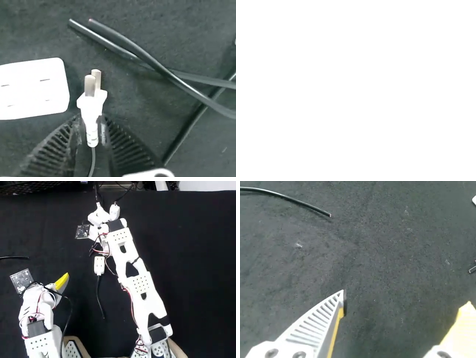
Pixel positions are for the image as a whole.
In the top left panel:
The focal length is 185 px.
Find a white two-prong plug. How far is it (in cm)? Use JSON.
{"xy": [91, 107], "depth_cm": 11.3}
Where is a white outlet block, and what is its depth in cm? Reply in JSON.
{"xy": [21, 88], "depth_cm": 10.2}
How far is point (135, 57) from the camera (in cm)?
11.5
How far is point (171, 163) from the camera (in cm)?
15.8
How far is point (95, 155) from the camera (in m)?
0.146
